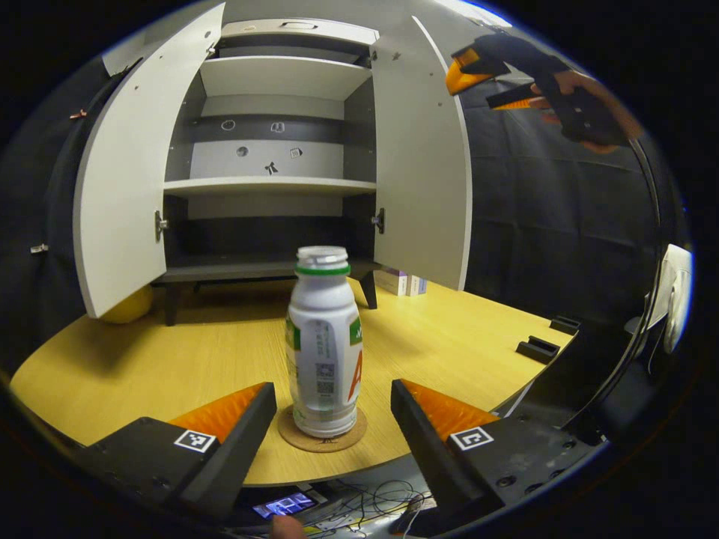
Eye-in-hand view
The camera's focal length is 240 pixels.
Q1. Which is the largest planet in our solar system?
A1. Jupiter

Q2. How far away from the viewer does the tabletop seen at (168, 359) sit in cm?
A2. The distance between the lens and the tabletop seen at (168, 359) is 28.5 cm.

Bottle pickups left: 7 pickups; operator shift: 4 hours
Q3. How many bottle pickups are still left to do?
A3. 7 pickups

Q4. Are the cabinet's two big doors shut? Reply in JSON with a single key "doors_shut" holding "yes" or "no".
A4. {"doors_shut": "no"}

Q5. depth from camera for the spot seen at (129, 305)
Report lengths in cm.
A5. The spot seen at (129, 305) is at a depth of 34.9 cm.

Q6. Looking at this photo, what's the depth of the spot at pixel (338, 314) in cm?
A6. In camera coordinates, the spot at pixel (338, 314) has a depth of 16.3 cm.

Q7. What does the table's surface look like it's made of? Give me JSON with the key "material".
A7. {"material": "wood"}

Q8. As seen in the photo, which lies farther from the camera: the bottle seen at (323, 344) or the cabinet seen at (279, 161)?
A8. In this photo, of the bottle seen at (323, 344) and the cabinet seen at (279, 161), the more distant one is the cabinet.

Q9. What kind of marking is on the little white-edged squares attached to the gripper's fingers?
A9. Black-and-white square tag patterns

